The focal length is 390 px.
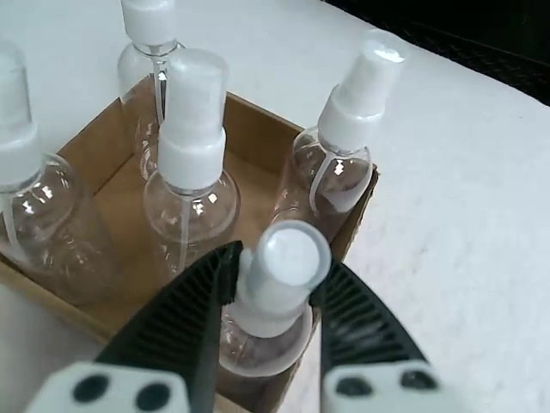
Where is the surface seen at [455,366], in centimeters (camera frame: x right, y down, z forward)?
(10.6, 9.7, 23.7)

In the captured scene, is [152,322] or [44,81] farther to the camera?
[44,81]

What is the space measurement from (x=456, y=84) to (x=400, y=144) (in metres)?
0.111

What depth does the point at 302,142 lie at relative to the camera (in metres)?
0.192

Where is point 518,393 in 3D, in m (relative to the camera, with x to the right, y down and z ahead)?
(0.145, 0.114, 0.236)

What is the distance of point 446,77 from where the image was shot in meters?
0.378

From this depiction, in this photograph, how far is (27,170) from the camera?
0.137 metres

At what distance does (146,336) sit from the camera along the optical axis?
0.089 m

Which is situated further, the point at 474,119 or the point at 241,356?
the point at 474,119

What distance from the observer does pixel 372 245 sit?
0.881 ft

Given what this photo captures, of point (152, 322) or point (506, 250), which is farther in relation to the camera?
point (506, 250)

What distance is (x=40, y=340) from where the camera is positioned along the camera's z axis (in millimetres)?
202

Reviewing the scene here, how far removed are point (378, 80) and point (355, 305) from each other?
0.281 feet

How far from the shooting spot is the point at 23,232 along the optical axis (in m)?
0.155

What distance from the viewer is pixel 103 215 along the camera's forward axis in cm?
24.7

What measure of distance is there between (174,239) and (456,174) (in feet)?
0.804

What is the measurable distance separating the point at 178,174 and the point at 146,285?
0.370 feet

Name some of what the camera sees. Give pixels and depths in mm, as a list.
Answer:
- box [248, 128]: 263 mm
